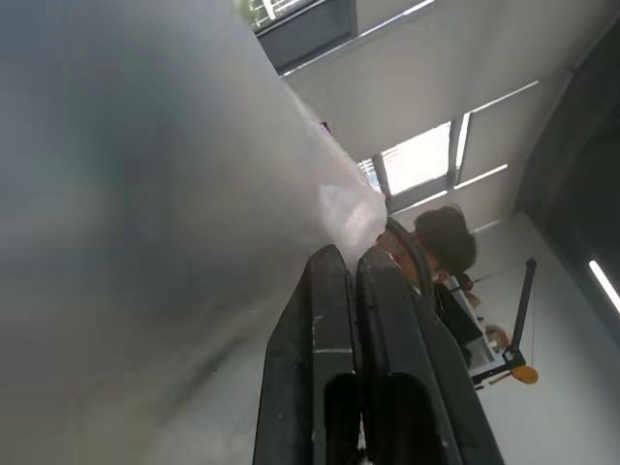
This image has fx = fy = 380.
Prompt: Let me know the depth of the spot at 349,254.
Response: 88 millimetres

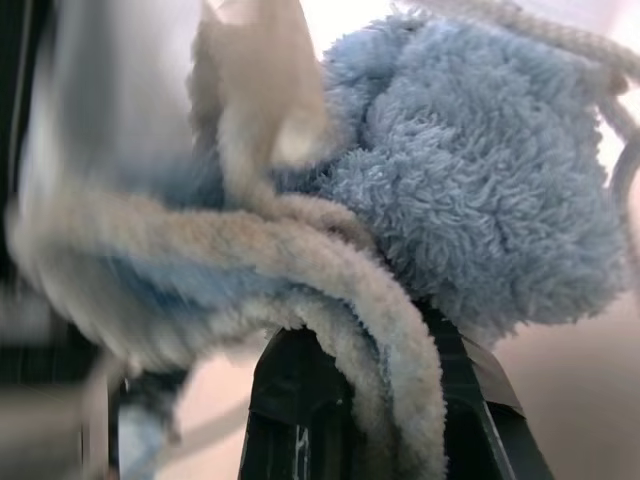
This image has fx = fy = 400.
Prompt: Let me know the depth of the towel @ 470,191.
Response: 68 millimetres

